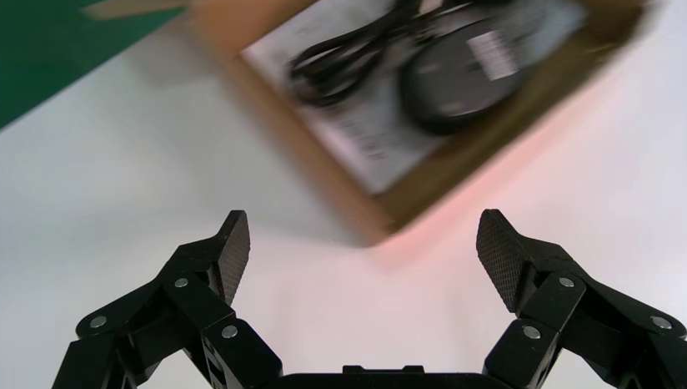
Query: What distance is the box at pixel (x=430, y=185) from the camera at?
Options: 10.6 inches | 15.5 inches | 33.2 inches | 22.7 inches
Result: 10.6 inches
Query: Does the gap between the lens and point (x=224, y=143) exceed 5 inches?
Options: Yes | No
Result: Yes
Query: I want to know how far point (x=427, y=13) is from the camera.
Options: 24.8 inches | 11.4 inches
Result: 11.4 inches
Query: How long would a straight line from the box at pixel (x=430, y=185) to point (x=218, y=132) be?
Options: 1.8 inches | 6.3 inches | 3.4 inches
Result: 6.3 inches
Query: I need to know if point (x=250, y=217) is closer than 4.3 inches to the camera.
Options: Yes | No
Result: No
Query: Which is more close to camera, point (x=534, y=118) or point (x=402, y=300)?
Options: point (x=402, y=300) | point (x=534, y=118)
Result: point (x=402, y=300)
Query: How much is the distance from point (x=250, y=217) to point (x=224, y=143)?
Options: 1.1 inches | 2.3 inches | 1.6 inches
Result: 2.3 inches
